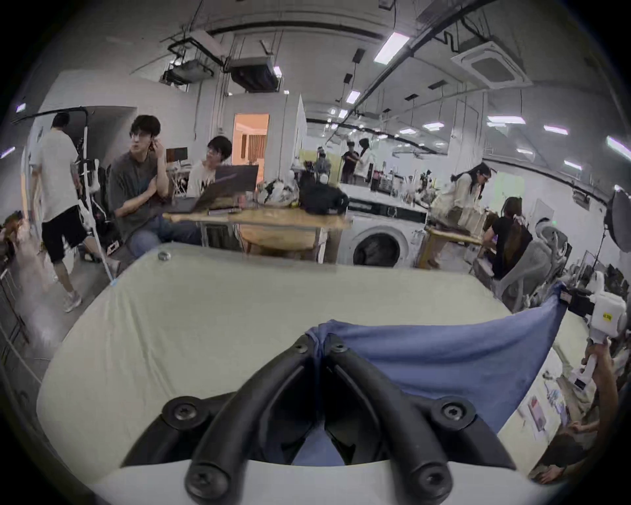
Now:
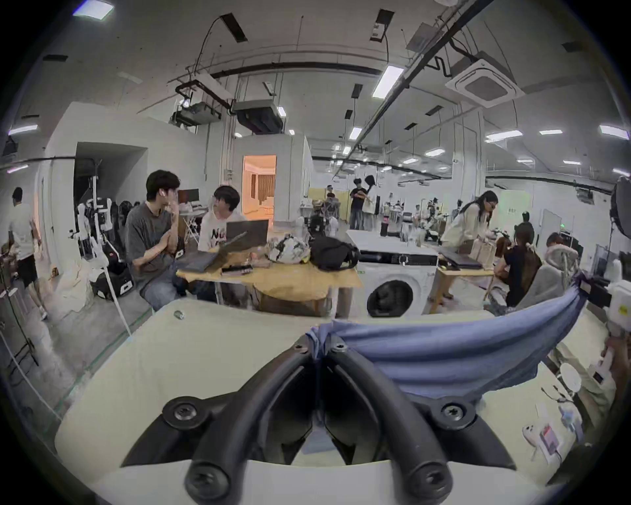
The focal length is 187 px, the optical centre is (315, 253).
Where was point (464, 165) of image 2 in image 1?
[462, 142]
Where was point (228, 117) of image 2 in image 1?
[221, 75]
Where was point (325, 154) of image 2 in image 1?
[320, 117]
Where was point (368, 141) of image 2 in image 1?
[366, 108]
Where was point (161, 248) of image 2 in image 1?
[147, 196]
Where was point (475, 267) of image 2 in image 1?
[463, 233]
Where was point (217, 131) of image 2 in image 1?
[208, 88]
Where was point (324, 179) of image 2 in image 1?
[317, 142]
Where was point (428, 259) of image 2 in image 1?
[417, 216]
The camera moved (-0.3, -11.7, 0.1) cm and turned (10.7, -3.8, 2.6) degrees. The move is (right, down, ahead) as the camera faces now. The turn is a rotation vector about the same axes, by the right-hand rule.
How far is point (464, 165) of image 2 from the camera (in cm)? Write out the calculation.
Same point in image 1: (462, 142)
Lens distortion: too large to triangulate
Depth by eye: about 432.1 cm
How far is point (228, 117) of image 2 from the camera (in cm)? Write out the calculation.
Same point in image 1: (221, 75)
Lens distortion: too large to triangulate
Depth by eye: about 425.8 cm
